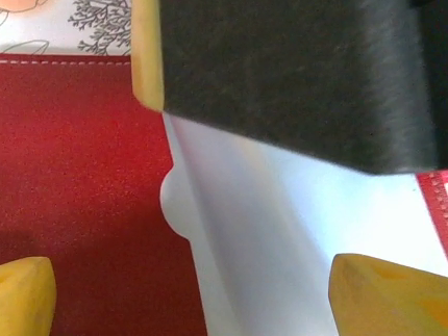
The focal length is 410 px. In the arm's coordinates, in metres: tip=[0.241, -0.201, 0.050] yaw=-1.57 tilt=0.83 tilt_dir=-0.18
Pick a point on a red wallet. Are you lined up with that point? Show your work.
Red wallet: at (58, 188)
Where the gripper would land if lowered vertically: (173, 275)
Offset right in the image ≈ -0.035 m
Offset up in the image ≈ 0.025 m
Image right, in the arm's axes = (cos(yaw), sin(yaw)) = (cos(-1.57), sin(-1.57)) = (0.001, -1.000)
Image up, in the arm's axes = (-sin(yaw), cos(yaw)) = (1.000, 0.001)
Move = offset right * image right + offset up * image up = -0.035 * (0.001, -1.000) + 0.025 * (1.000, 0.001) = (0.025, 0.035) m
Target = tip + move = (0.241, -0.201) + (0.025, 0.035) = (0.266, -0.166) m
Distance to move = sqrt(0.025^2 + 0.035^2) = 0.043 m
Lined up (within 0.02 m)? 0.043 >= 0.02, so no
